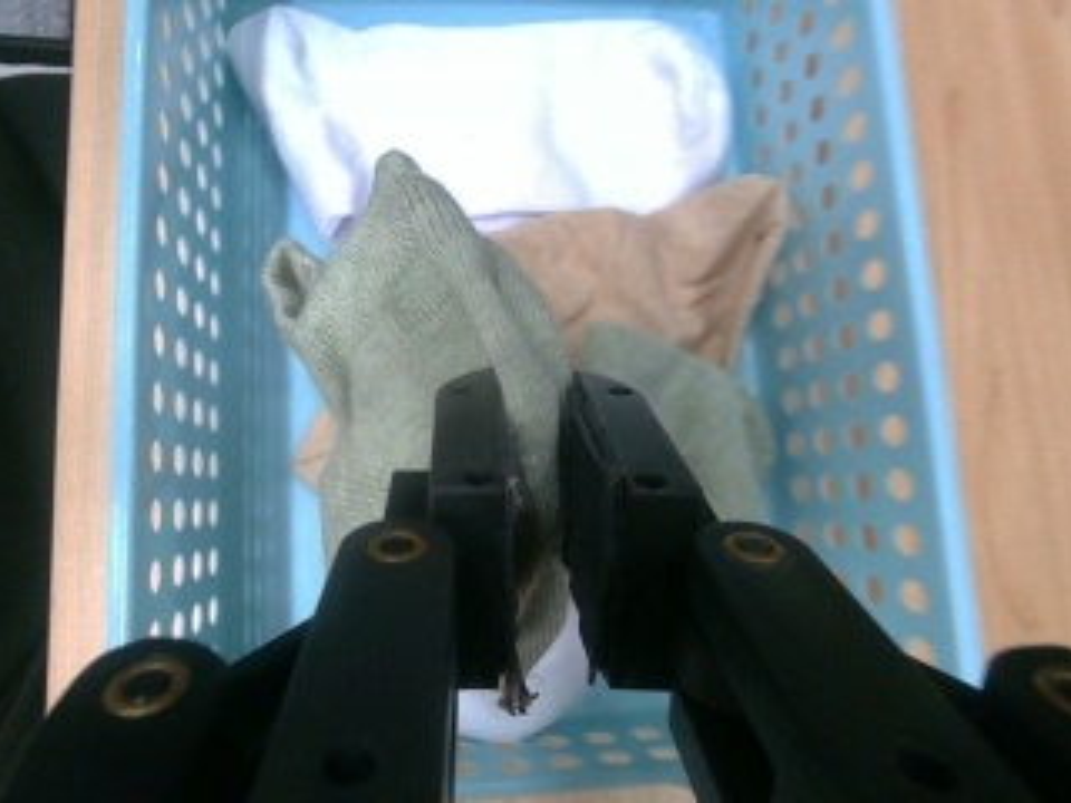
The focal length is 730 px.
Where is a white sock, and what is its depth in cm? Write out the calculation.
Pixel: (557, 115)
Edge pixels: (269, 122), (727, 122)
Apparent size = 727 − 269 = 458 px
True size ≈ 17.0 cm
Depth = focal length × true size / apparent size = 730 × 17.0 / 458 = 27.1 cm
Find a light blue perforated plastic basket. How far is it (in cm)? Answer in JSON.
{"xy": [219, 560], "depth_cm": 23.2}
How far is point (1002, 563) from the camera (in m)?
0.27
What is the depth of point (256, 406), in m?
0.25
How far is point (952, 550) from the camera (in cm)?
18.4
